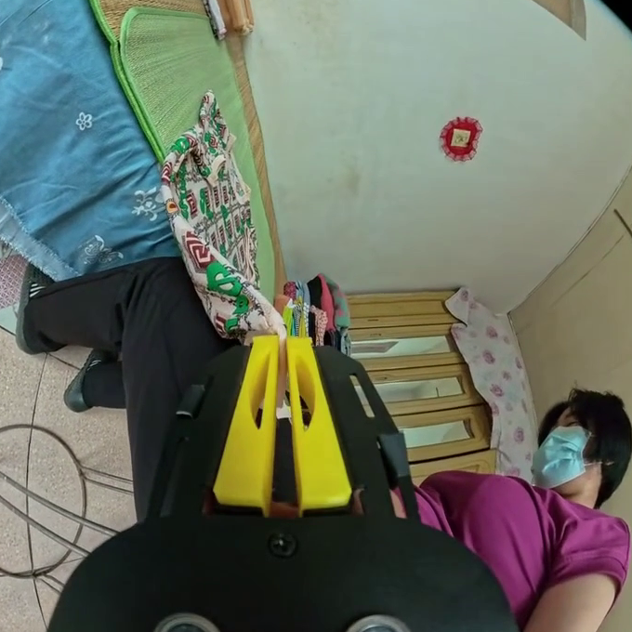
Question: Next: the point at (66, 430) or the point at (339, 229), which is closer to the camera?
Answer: The point at (66, 430).

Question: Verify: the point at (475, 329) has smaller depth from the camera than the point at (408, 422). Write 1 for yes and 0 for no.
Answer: 0

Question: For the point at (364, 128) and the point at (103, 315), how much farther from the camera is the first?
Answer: ~4 ft.

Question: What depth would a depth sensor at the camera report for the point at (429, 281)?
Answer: ~10 ft.

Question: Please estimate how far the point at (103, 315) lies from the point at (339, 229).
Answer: ~7 ft.

